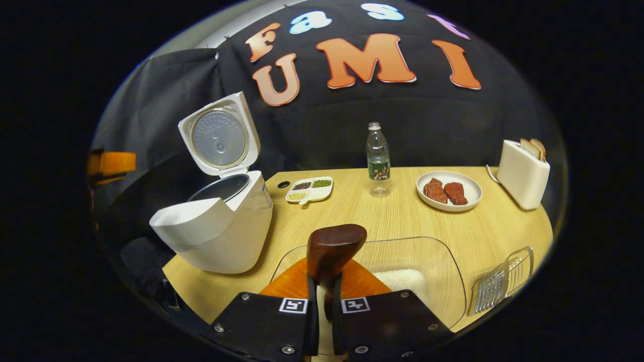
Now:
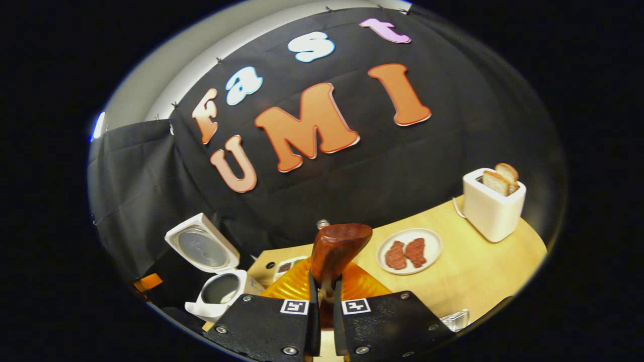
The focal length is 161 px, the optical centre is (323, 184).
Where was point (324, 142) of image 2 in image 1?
[382, 72]
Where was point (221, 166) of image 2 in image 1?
[262, 81]
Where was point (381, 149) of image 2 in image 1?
[434, 94]
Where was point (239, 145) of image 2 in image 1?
[292, 62]
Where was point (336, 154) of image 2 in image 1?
[390, 85]
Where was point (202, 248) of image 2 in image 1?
[219, 134]
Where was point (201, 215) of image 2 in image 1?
[240, 93]
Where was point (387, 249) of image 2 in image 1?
[425, 182]
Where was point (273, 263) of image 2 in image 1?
[288, 183]
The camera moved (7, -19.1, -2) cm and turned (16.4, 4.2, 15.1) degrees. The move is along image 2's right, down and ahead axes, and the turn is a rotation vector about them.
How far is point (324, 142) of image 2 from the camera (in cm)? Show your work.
Same point in image 1: (382, 72)
Lens distortion: too large to triangulate
Estimated depth ≈ 58.9 cm
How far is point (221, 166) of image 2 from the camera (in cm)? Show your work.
Same point in image 1: (262, 81)
Lens distortion: too large to triangulate
Estimated depth ≈ 72.5 cm
